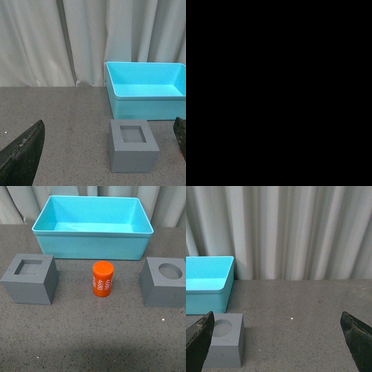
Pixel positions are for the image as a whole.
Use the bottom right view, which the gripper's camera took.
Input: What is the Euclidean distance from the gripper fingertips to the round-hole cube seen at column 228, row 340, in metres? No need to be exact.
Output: Roughly 0.24 metres.
